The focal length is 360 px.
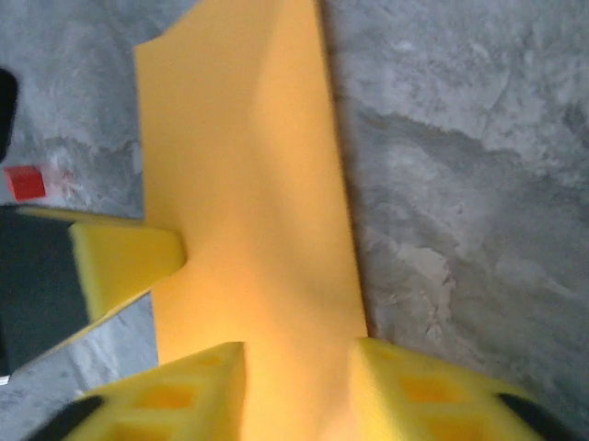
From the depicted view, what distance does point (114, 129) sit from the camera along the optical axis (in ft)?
0.693

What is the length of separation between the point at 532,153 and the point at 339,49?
4.9cm

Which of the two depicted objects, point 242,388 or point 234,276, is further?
point 234,276

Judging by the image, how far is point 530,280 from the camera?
0.067 m

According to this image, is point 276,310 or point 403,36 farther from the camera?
point 276,310

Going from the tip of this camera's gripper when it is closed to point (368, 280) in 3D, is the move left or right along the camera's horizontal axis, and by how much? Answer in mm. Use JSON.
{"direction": "right", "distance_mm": 18}

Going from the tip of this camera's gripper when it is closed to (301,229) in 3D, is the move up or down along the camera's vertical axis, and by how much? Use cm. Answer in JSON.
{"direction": "up", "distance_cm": 3.3}

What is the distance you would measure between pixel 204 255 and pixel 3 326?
0.233 ft

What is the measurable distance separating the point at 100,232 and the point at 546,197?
12.9 cm

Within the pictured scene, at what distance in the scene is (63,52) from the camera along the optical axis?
0.253 metres

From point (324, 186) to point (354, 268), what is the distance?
2.4 centimetres

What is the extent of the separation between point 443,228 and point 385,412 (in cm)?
3.9

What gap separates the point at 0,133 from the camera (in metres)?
0.162

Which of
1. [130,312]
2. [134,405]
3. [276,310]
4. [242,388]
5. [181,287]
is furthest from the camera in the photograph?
[130,312]

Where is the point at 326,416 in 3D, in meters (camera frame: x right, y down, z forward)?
(0.009, 0.061, 0.111)

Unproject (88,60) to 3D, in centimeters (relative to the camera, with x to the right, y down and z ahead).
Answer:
(-12.7, -9.9, 21.8)

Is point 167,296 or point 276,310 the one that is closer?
point 276,310

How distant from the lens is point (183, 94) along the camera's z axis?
138mm

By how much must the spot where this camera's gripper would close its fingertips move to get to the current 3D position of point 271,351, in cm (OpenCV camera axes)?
(-0.9, 1.0, 3.0)

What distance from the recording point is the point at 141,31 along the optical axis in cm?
15.9

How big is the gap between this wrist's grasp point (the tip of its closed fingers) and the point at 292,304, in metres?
0.023

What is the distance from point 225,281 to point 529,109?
10.9 centimetres

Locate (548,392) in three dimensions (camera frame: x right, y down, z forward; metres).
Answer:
(0.049, 0.033, 0.069)

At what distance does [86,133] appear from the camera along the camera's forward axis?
25.6cm

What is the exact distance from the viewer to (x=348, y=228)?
0.096m

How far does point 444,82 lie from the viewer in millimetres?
70

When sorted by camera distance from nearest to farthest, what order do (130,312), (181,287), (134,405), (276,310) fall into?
(134,405)
(276,310)
(181,287)
(130,312)
